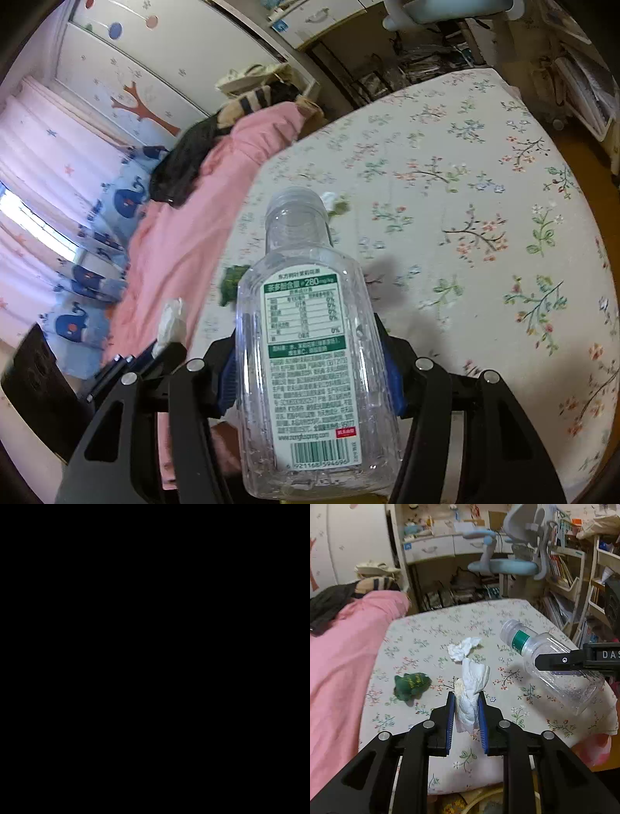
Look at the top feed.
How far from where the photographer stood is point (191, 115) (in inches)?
45.53

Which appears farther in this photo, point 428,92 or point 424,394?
point 428,92

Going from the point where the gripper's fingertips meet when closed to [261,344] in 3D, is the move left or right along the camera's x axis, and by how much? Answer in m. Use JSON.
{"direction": "left", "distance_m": 0.019}

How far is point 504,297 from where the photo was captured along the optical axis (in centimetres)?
11.3

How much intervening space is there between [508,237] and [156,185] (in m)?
1.54

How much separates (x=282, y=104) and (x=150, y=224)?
995 mm

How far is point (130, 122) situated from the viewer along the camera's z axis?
45.49 inches

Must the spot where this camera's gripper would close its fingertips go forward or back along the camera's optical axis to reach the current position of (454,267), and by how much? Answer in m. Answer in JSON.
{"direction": "forward", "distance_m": 0.020}

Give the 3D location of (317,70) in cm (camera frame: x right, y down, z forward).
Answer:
(4.2, -98.9, 95.3)

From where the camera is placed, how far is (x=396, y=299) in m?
0.17

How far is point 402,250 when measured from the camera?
0.19 meters

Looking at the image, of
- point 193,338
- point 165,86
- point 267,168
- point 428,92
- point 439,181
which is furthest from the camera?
point 165,86

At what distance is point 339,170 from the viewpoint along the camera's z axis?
310 mm

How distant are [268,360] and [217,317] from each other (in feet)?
0.93

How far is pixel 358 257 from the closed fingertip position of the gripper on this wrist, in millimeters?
106

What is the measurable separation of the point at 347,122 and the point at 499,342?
0.40m

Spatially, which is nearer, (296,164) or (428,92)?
(428,92)

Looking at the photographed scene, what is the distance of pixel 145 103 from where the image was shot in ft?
3.42

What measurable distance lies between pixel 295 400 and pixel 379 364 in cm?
3.2

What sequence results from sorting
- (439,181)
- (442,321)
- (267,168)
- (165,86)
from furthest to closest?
(165,86)
(267,168)
(439,181)
(442,321)

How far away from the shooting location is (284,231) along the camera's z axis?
125mm

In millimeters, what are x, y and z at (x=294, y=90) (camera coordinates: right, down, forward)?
(-66, -748, 858)

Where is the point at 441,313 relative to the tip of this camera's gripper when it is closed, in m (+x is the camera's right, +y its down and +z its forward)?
(0.088, 0.000, 0.012)

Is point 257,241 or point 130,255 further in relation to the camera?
point 130,255

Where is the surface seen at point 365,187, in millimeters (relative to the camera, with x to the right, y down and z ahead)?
(64, -84, 258)

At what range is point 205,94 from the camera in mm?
1035

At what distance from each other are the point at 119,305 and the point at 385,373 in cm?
141.6
